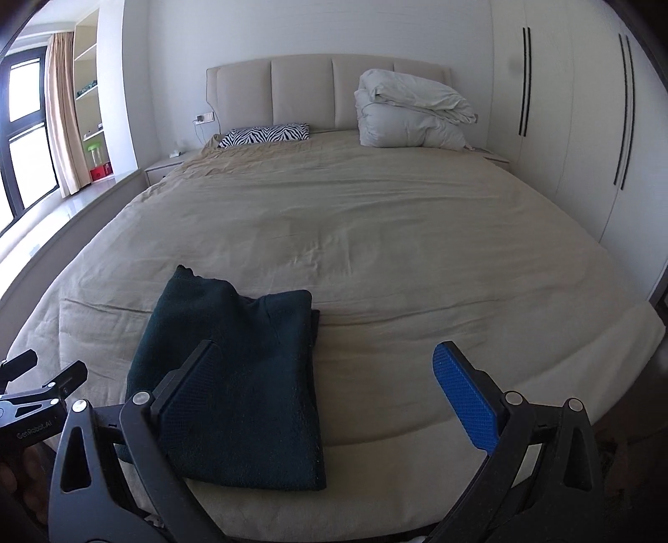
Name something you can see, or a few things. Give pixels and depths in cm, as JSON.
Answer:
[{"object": "beige-sheeted bed", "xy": [376, 251], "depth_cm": 51.1}, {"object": "folded dark-green knit garment", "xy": [234, 389], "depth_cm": 24.1}]

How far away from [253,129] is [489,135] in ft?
6.920

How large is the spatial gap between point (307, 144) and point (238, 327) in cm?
137.0

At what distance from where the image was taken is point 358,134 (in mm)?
1618

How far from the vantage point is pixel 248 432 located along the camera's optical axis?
203 millimetres

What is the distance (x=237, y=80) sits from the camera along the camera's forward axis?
1.496m

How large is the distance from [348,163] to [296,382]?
969 mm

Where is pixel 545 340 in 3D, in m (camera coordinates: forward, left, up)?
(0.307, -0.360, -0.120)

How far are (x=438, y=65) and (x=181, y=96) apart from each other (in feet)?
7.126

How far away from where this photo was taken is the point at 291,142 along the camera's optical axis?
147.2 centimetres

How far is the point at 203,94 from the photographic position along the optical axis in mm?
1623

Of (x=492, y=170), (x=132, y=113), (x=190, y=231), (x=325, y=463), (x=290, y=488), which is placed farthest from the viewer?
(x=132, y=113)

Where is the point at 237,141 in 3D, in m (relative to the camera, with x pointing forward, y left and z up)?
(1.513, 0.609, 0.848)

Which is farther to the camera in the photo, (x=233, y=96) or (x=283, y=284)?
(x=233, y=96)

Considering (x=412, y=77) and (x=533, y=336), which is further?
(x=412, y=77)

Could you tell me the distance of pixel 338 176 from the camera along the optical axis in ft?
2.916

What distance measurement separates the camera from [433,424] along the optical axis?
0.780 feet

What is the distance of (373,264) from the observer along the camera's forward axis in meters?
0.477
